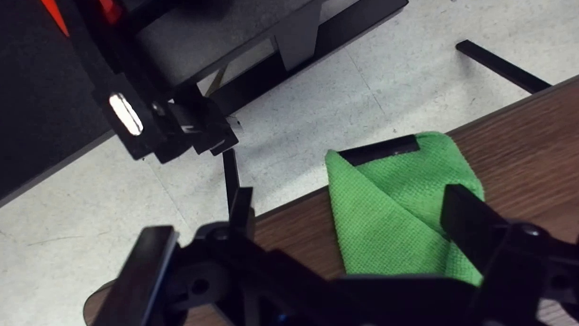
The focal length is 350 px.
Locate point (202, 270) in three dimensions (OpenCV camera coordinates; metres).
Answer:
(-0.028, 0.035, 0.112)

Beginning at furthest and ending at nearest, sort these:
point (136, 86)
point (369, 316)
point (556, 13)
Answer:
point (556, 13) > point (136, 86) > point (369, 316)

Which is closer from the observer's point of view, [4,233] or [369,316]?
[369,316]

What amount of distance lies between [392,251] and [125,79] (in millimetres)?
156

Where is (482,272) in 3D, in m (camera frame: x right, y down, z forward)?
(0.073, 0.042, 0.132)

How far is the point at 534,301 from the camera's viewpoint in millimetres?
76

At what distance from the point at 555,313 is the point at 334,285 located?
0.716ft

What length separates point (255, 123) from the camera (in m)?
0.874

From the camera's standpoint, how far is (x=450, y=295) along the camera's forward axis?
0.290ft

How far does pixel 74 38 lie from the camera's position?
142 mm

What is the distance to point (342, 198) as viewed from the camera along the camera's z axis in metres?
0.191

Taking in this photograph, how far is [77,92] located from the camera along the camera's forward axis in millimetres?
186

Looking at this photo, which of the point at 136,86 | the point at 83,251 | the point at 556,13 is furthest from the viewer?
the point at 83,251

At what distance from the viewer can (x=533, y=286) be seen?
0.271ft

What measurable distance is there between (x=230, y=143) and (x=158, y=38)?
0.348 feet

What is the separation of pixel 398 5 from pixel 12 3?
76.3cm

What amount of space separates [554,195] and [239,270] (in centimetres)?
21.4

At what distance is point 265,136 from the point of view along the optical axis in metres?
0.873

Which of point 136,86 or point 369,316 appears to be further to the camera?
point 136,86

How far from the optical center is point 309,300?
0.078m

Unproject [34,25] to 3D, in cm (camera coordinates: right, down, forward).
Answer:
(-13.5, -7.2, 18.3)

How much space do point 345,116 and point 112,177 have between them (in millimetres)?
636

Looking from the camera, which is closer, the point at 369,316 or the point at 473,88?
the point at 369,316
